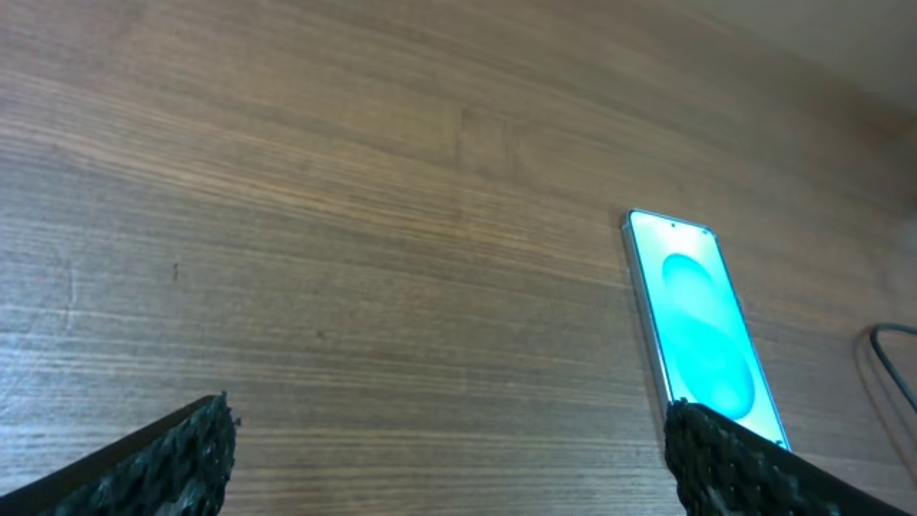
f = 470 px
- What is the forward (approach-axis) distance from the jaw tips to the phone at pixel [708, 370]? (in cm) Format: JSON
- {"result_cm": 12.0}
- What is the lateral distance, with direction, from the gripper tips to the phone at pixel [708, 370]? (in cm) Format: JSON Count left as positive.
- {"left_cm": -12.9}
